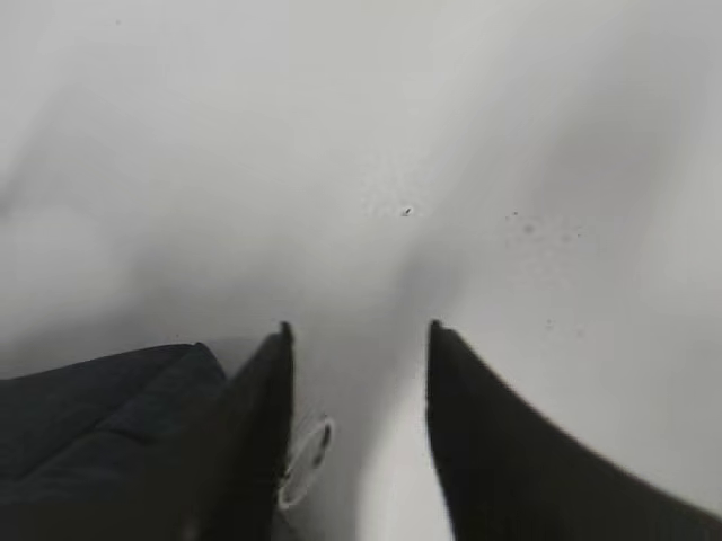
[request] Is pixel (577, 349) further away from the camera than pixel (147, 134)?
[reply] No.
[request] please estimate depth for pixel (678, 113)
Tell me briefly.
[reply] Its depth is about 22.3 cm.
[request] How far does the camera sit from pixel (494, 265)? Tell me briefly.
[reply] 22.5 cm, roughly.
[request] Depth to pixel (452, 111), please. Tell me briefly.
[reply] About 23.8 cm.
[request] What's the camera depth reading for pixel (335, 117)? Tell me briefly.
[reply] Looks like 24.5 cm.
